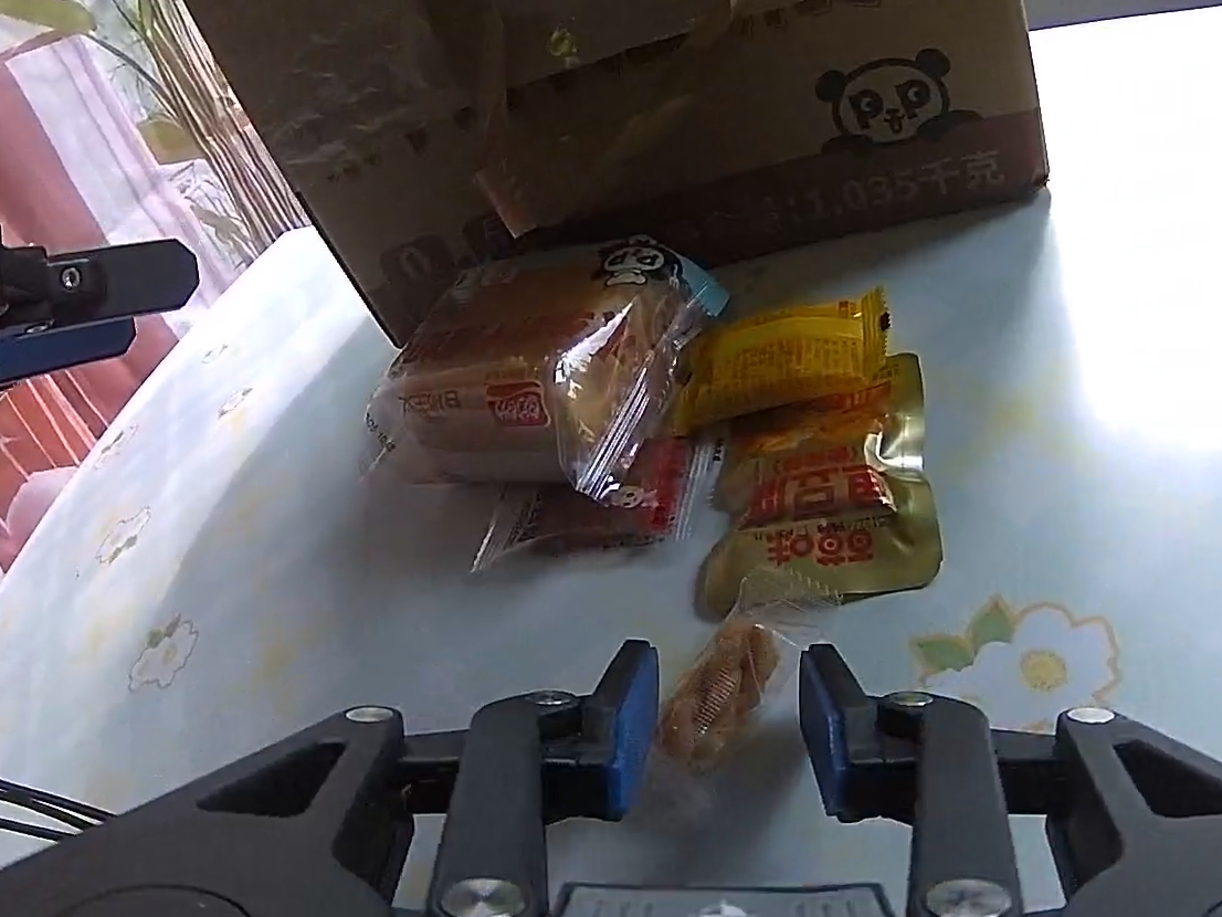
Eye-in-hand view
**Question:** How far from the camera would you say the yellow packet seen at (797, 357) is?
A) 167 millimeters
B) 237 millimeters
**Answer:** B

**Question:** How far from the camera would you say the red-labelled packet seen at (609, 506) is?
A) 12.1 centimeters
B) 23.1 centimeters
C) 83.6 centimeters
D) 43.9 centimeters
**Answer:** B

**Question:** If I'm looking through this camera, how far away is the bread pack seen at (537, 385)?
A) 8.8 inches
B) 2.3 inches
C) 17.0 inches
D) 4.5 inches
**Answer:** A

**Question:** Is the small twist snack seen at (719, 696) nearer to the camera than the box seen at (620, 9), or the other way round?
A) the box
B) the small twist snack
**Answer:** B

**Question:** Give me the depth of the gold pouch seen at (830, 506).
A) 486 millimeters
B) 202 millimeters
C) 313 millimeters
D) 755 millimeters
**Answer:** B

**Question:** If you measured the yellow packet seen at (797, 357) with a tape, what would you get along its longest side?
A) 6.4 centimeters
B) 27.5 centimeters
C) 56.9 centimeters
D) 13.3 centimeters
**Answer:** A

